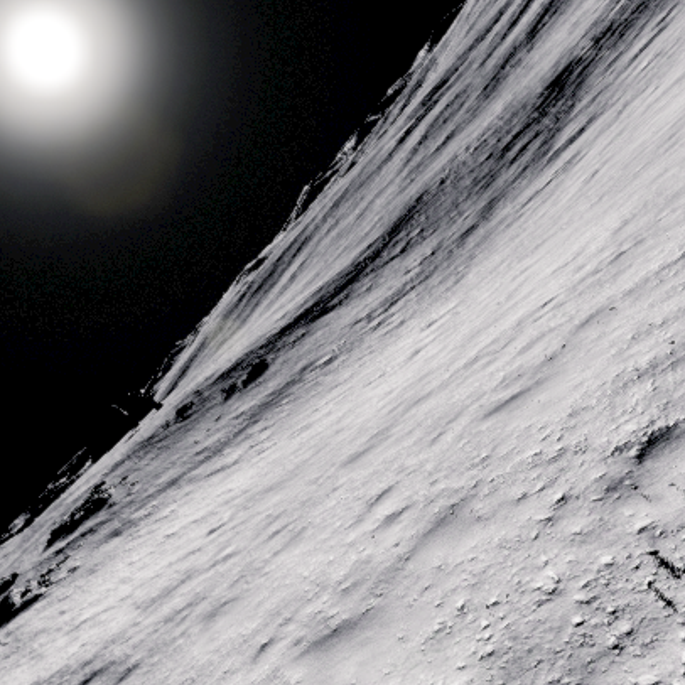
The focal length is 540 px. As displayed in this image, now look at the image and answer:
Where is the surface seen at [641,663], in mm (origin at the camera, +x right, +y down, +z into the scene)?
(1718, 1881, 3162)

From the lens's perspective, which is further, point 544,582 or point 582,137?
point 582,137

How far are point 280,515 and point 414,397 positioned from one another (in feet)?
13.2

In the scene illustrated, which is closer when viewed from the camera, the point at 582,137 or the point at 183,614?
the point at 183,614

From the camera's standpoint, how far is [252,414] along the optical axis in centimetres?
3128

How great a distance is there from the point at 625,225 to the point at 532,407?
660 cm

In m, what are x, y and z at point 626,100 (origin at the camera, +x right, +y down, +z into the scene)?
(11.88, -10.08, 26.64)

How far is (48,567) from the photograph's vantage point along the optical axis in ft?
86.4

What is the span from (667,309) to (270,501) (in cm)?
961

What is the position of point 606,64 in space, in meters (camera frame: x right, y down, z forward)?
(14.05, -14.81, 34.14)

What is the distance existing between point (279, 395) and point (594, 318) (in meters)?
24.1

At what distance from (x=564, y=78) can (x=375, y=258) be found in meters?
16.4

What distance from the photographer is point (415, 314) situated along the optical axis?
2581 centimetres

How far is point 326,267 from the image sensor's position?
61.3 meters

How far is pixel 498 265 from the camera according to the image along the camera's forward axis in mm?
21431

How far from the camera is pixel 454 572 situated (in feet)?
16.6

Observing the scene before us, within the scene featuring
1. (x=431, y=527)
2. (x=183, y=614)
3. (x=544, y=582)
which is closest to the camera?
(x=544, y=582)

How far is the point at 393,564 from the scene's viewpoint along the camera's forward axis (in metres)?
5.96

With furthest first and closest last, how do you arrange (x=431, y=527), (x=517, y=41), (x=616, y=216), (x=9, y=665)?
(x=517, y=41)
(x=9, y=665)
(x=616, y=216)
(x=431, y=527)

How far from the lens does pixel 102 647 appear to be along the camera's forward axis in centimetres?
1148

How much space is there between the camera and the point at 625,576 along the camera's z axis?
3803 millimetres

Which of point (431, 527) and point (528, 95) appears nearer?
point (431, 527)

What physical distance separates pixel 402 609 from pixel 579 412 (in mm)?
2922
